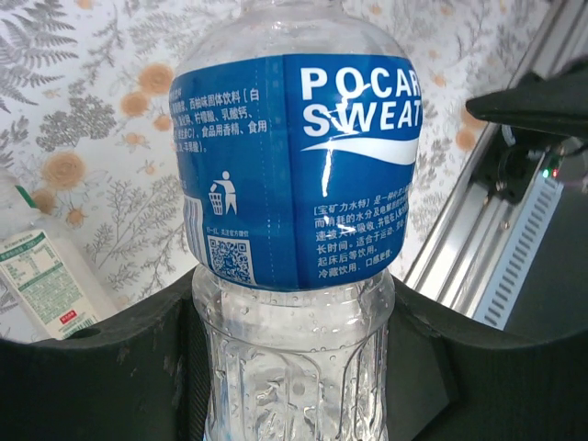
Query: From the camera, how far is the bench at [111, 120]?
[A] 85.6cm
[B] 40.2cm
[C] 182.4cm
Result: [B]
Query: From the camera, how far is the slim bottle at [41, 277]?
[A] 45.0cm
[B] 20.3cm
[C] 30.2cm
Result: [C]
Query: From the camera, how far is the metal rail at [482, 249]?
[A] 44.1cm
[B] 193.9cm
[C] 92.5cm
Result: [A]
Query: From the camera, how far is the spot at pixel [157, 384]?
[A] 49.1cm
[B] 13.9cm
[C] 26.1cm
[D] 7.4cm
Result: [D]
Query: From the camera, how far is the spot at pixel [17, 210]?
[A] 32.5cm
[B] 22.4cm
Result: [A]
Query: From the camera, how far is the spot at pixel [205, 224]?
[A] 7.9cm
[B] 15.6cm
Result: [A]
